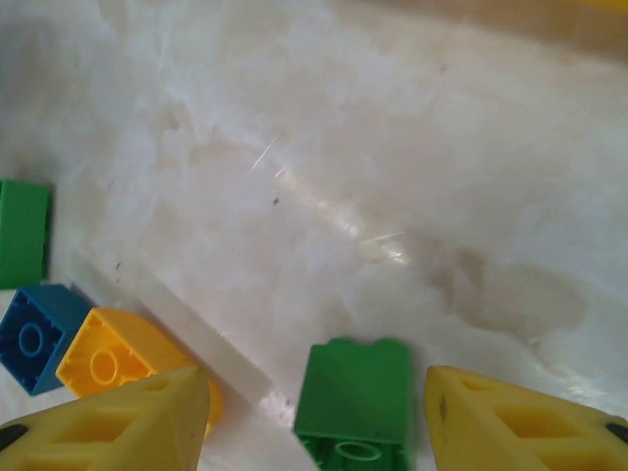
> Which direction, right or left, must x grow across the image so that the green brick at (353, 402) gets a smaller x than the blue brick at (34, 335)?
left
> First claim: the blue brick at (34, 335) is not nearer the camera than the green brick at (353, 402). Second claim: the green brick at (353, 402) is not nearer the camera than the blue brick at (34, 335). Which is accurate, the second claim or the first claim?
the first claim
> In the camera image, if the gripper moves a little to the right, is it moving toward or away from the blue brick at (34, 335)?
away from
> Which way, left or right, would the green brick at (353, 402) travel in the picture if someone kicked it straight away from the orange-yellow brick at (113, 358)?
right
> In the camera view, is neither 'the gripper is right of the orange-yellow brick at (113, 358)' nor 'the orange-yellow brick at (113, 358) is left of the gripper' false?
yes
